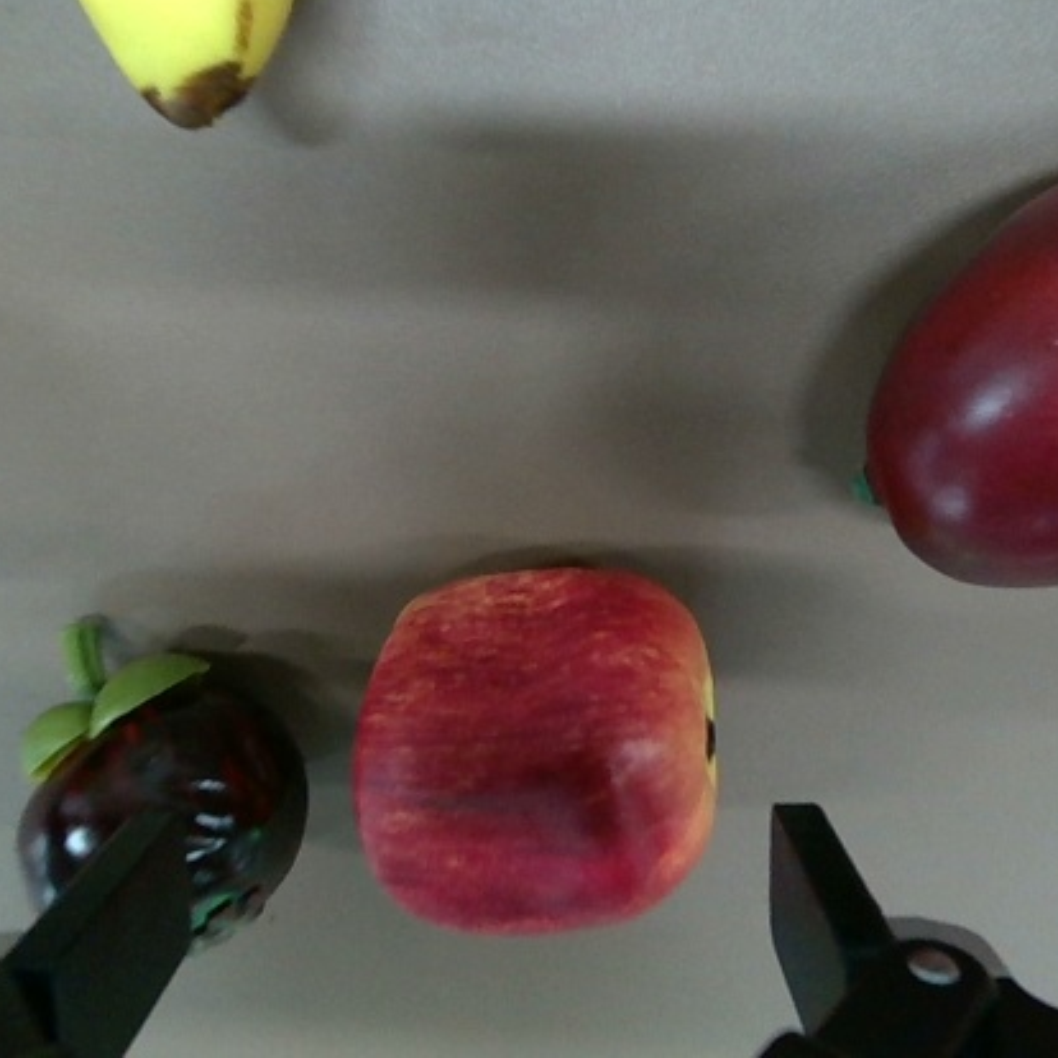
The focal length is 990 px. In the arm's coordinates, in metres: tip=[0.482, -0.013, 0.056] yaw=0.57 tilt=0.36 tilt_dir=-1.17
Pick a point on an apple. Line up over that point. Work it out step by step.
Apple: pixel (535, 719)
Spot straight below the gripper: (489, 800)
Offset right in the picture ≈ 0.008 m
Offset up in the picture ≈ 0.012 m
Picture right, in the arm's axes = (cos(yaw), sin(yaw)) = (cos(0.57), sin(0.57)) = (0.842, 0.540)
Picture up, in the arm's axes = (-sin(yaw), cos(yaw)) = (-0.540, 0.842)
Move = offset right * picture right + offset up * picture up = 0.008 * (0.842, 0.540) + 0.012 * (-0.540, 0.842) = (0.000, 0.014) m
Goal = tip + move = (0.482, -0.013) + (0.000, 0.014) = (0.482, 0.001) m
Distance to move = sqrt(0.000^2 + 0.014^2) = 0.014 m
Lined up before the move (within 0.02 m)? 0.014 < 0.02, so yes
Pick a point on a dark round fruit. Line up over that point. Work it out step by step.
Dark round fruit: pixel (195, 752)
Spot straight below the gripper: (489, 800)
Offset right in the picture ≈ -0.064 m
Offset up in the picture ≈ -0.013 m, ignoring height (the point only appears above the landing spot because of the viewpoint)
Picture right, in the arm's axes = (cos(yaw), sin(yaw)) = (cos(0.57), sin(0.57)) = (0.842, 0.540)
Picture up, in the arm's axes = (-sin(yaw), cos(yaw)) = (-0.540, 0.842)
Move = offset right * picture right + offset up * picture up = -0.064 * (0.842, 0.540) + (-0.013) * (-0.540, 0.842) = (-0.047, -0.046) m
Goal = tip + move = (0.482, -0.013) + (-0.047, -0.046) = (0.435, -0.059) m
Distance to move = sqrt((-0.047)^2 + (-0.046)^2) = 0.066 m
Lined up before the move (within 0.02 m)? 0.066 >= 0.02, so no
